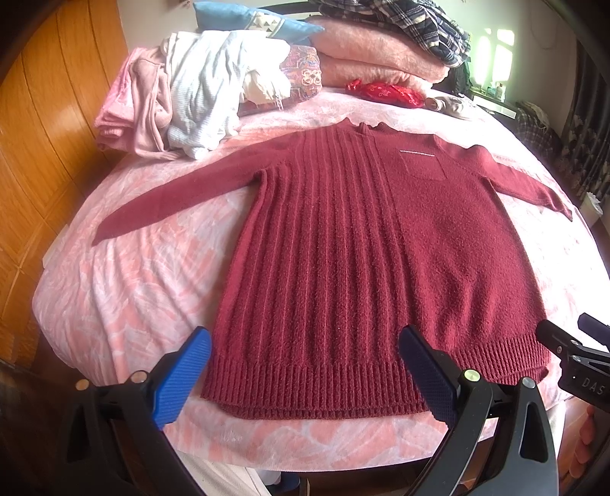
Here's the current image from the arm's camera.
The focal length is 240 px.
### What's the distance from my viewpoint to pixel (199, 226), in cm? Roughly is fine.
36 centimetres.

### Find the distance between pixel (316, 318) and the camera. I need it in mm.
255 millimetres.

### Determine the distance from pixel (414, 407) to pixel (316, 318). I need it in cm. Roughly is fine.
15 centimetres.

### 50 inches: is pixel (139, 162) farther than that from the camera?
No.

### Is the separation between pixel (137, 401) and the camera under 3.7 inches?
Yes.

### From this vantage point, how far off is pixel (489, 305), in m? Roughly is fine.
0.23 metres.

